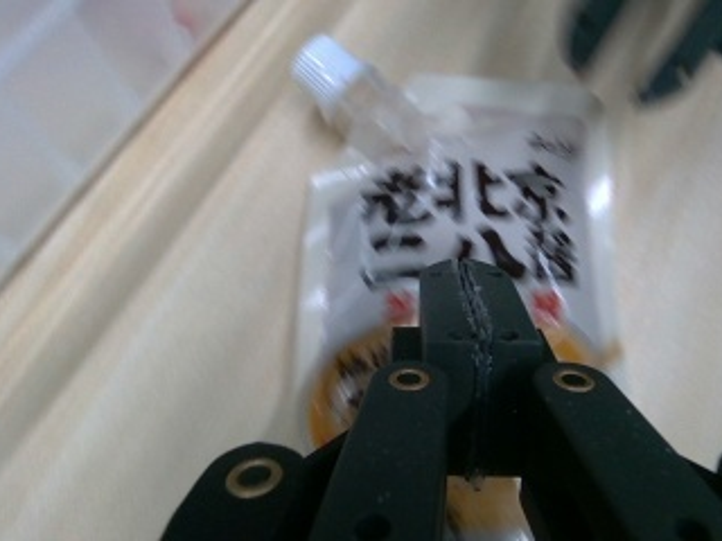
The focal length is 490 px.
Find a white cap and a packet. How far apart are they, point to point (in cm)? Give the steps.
White cap: pixel (326, 68), depth ~ 13.9 cm
Packet: pixel (495, 197), depth ~ 12.9 cm
Difference in the image plane ~ 6.0 cm
Depth difference = 13.9 - 12.9 = 1.0 cm
Distance = sqrt(difference in the image plane**2 + depth difference**2) = sqrt(6.0**2 + 1.0**2) = 6.1 cm
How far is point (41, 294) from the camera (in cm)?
13.1
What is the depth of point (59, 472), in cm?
11.7
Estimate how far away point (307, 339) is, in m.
0.134
